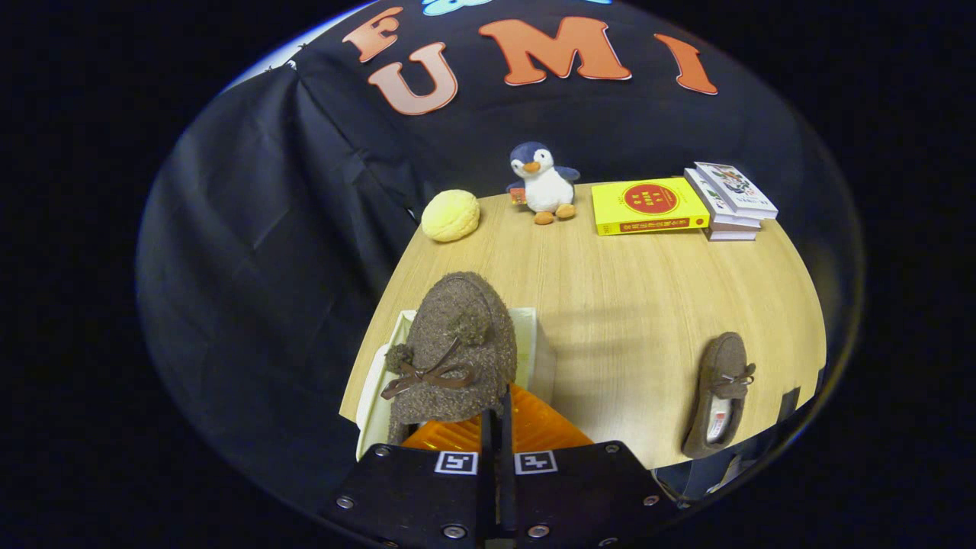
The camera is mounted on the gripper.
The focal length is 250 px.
Prompt: I'd like the distance from the camera to the open storage box. Tell me briefly.
Response: About 252 mm from the camera.

Prompt: What does the yellow round plush measure across? Tell me briefly.
Response: Just about 149 mm.

Prompt: Can you tell me whether the wooden table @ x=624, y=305 or the penguin toy is closer to the camera? Answer in a sentence.
Response: That's the wooden table.

